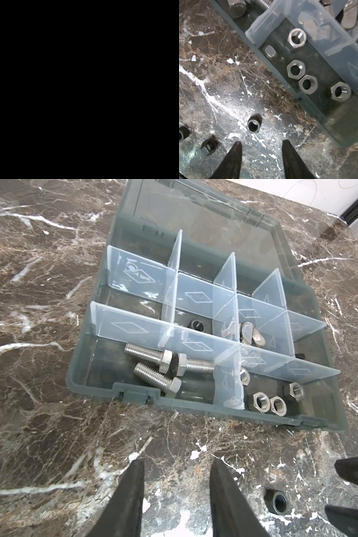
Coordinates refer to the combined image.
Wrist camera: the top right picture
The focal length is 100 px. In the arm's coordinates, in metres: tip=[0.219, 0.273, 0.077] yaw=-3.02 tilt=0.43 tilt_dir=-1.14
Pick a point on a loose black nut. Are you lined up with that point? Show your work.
Loose black nut: pixel (258, 121)
Going straight down, the gripper lands at: (267, 120)
Error right in the image ≈ -0.012 m
Error up in the image ≈ 0.001 m
Image right, in the arm's axes = (cos(yaw), sin(yaw)) = (cos(-3.02), sin(-3.02)) = (-0.993, -0.121)
Image up, in the arm's axes = (-sin(yaw), cos(yaw)) = (0.121, -0.993)
Move = error right × image right + error up × image up = -0.012 × (-0.993, -0.121) + 0.001 × (0.121, -0.993) = (0.012, 0.000) m
New position = tip + move = (0.219, 0.273) + (0.012, 0.000) = (0.231, 0.273) m
Distance to move = √(0.012² + 0.000²) = 0.012 m
Lined up (within 0.02 m)? 0.012 < 0.02, so yes
